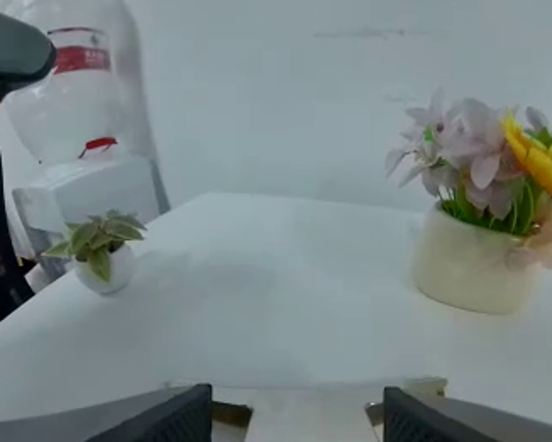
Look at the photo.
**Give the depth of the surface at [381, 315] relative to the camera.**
19.6 cm

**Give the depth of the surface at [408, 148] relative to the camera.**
22.9 cm

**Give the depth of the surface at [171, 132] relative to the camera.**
62.8 cm

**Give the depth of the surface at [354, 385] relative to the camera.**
13.9 cm

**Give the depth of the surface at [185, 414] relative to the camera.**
6.5 cm

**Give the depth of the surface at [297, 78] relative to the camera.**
47.7 cm

